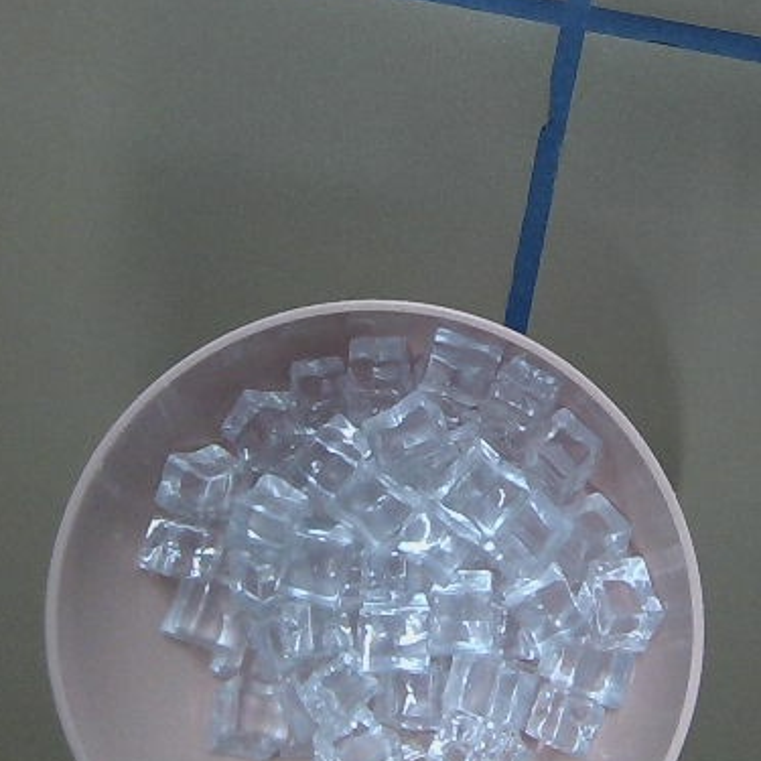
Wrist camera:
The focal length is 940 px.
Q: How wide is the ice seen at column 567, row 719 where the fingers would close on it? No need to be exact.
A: 2 cm
